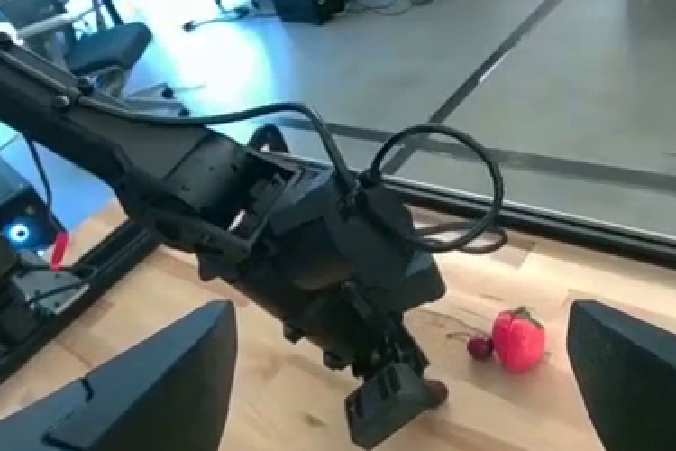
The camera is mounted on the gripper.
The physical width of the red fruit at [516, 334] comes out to 2 inches.
